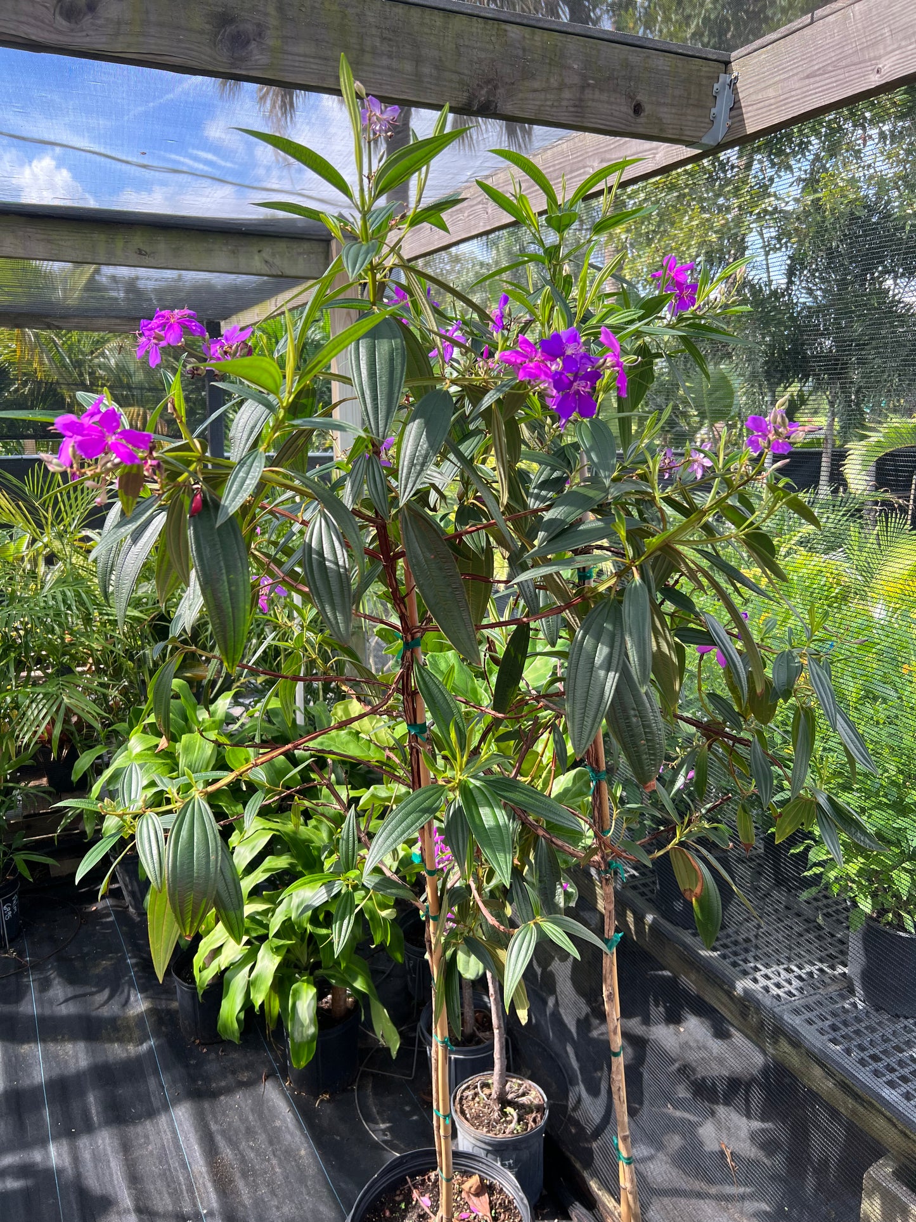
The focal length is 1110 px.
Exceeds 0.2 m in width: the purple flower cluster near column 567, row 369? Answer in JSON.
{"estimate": false}
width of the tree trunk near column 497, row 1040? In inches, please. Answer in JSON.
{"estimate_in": 0.7}
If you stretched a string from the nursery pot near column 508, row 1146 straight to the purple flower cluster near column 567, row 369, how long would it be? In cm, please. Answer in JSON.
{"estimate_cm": 131.7}
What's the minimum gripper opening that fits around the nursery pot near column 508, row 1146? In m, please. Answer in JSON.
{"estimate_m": 0.183}
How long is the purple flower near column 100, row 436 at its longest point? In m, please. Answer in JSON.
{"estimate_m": 0.077}
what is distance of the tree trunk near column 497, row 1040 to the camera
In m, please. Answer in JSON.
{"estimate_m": 1.782}
